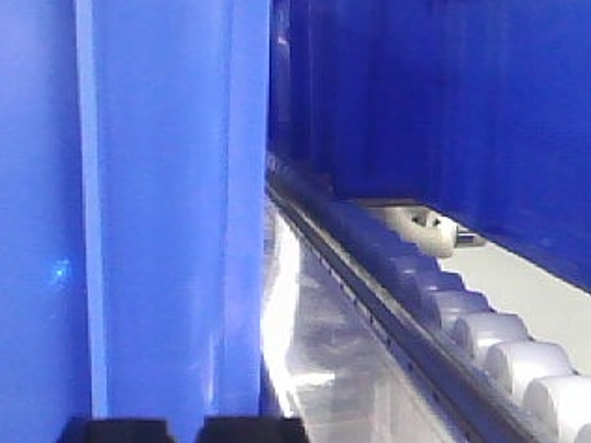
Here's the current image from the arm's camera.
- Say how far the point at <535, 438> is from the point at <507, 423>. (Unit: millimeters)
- about 10 mm
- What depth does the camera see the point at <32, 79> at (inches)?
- about 7 in
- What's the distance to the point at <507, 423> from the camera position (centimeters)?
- about 33 cm
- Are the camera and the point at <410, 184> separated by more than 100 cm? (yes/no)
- no
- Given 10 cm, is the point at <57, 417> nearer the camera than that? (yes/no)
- no
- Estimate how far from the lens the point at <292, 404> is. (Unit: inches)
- about 11 in
